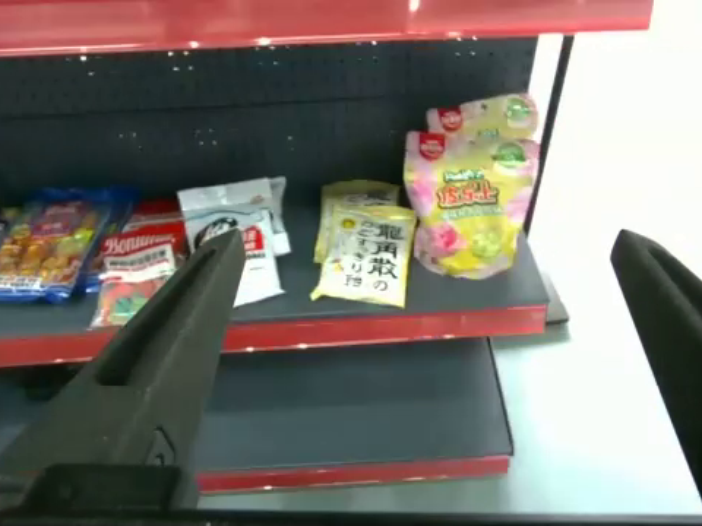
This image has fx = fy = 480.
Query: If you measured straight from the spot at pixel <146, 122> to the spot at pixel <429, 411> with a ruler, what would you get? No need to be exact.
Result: ~75 cm.
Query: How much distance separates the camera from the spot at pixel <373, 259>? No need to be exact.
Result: ~71 cm.
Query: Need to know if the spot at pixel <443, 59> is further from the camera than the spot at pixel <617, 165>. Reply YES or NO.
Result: NO.
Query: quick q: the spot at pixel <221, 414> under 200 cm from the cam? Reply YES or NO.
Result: YES.
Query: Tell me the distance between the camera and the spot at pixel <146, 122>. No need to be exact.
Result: ~80 cm.
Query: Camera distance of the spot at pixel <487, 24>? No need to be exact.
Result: ~37 cm.
